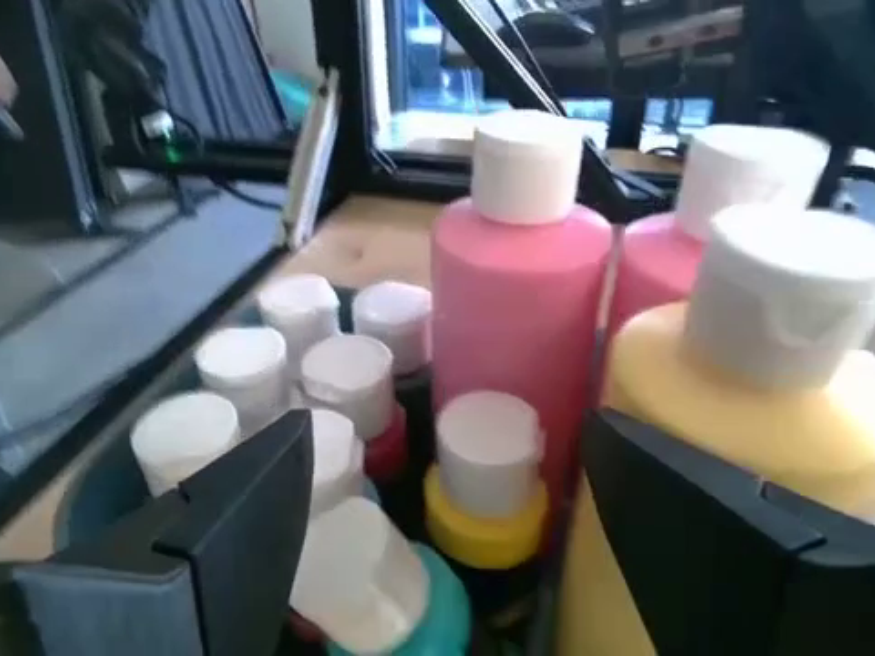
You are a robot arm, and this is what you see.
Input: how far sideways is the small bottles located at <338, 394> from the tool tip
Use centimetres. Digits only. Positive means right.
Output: -2.9
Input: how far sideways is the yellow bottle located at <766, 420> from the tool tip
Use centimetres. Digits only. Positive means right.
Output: 5.0
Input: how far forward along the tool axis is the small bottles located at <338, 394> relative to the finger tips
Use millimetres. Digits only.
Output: 52
